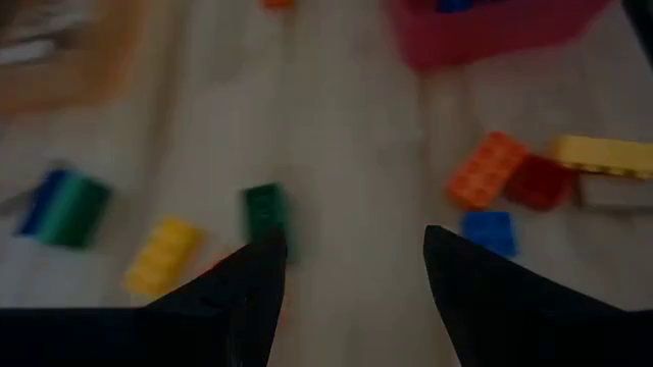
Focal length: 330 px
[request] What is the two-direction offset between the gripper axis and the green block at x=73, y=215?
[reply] left 9.1 inches / down 2.5 inches
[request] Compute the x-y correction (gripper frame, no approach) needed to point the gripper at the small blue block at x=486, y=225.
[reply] right 4.0 inches / down 2.0 inches
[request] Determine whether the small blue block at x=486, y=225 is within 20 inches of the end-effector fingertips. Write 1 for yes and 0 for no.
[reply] 1
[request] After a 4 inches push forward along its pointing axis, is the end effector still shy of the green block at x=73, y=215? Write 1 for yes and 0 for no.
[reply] 1
